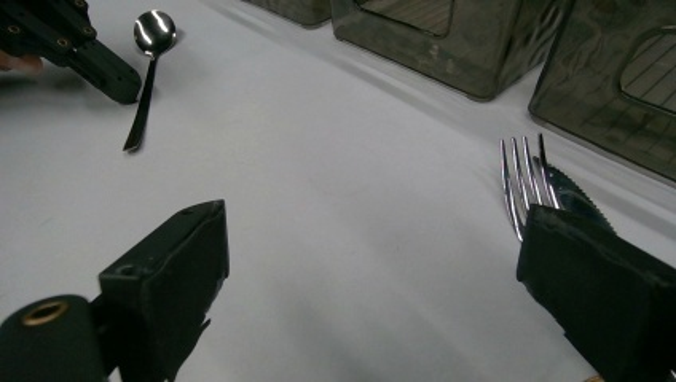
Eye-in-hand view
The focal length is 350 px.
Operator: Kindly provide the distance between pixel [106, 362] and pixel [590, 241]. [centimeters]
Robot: approximately 9.4 centimeters
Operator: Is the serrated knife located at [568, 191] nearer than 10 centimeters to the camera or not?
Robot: nope
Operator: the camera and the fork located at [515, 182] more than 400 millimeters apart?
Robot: nope
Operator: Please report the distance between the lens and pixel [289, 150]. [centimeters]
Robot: approximately 20.4 centimeters
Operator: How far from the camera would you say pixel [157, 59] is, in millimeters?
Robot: approximately 298 millimeters
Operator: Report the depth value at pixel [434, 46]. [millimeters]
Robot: approximately 215 millimeters
